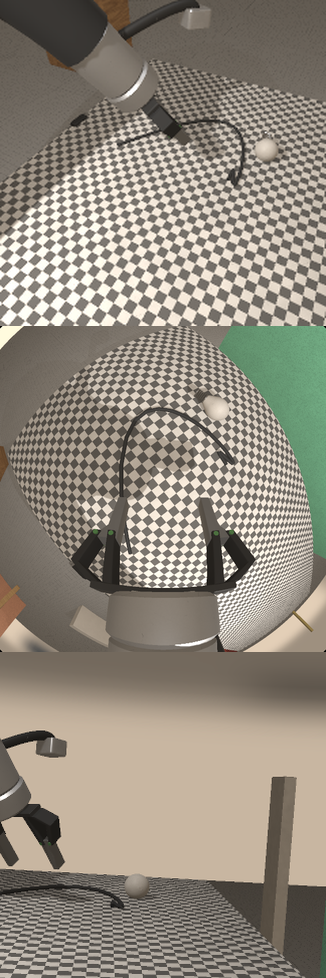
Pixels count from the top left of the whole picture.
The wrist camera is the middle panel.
Estimate, in the real 3D scene, the distance from pixel (x=209, y=413) to pixel (x=32, y=414).
136.6 centimeters

What's the range from the camera to pixel (x=154, y=402)?
19.0 centimeters

how far is the bulb seen at (x=213, y=406) from the plug seen at (x=74, y=566) in real life
34.7 centimeters

Which one is more distant from the lens: the plug seen at (x=74, y=566) or the bulb seen at (x=213, y=406)?
the plug

Depth order question: does pixel (x=296, y=427) come after pixel (x=32, y=414) going away from the camera? Yes or no?
no

When you look at this picture and think about how far things are from the camera, which would you say is nearer, pixel (x=209, y=413) or pixel (x=214, y=471)?
pixel (x=209, y=413)

Estimate how far from the lens pixel (x=74, y=508) is.
19.6 centimeters

